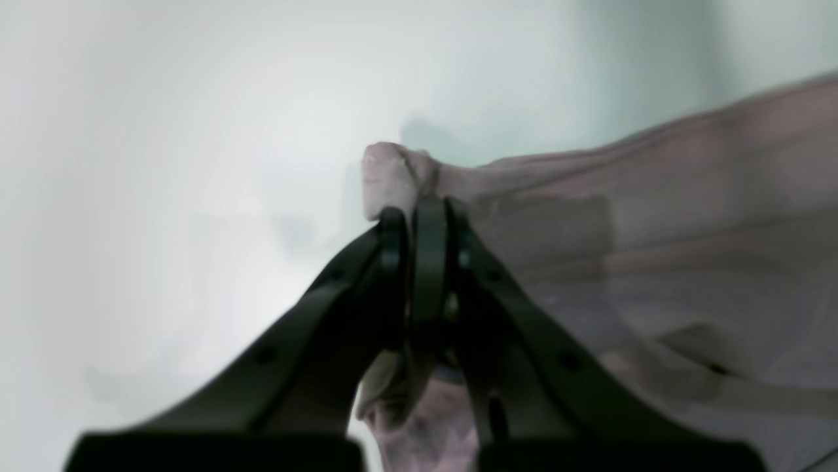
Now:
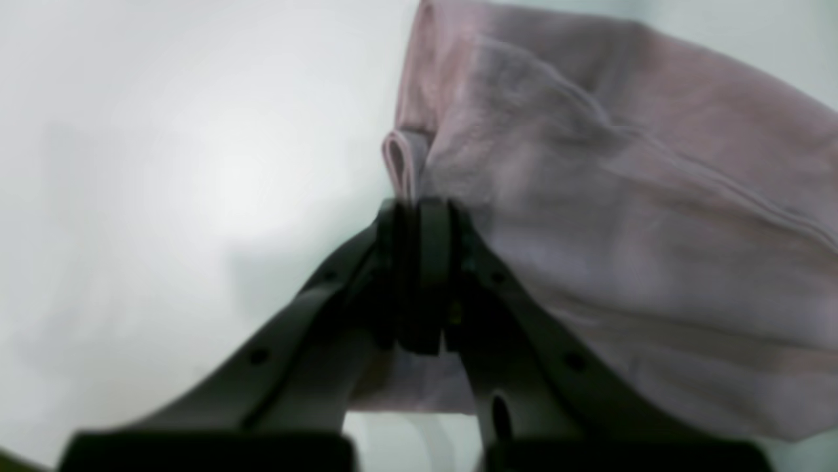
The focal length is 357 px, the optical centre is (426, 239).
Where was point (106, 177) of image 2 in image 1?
out of view
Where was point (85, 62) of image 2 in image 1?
out of view
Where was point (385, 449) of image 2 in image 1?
out of view
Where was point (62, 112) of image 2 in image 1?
out of view
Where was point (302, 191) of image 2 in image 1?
out of view
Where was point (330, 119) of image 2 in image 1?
out of view
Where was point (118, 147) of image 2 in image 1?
out of view
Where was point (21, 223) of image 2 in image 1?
out of view
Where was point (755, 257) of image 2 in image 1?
out of view
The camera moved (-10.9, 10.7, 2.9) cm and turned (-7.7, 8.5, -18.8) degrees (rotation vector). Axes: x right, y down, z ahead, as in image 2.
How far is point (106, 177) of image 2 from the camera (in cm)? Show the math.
Match in image 1: out of view, so can't triangulate
Depth ~ 12.3 cm
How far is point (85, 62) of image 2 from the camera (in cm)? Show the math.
Match in image 1: out of view, so can't triangulate
Depth ~ 11.1 cm
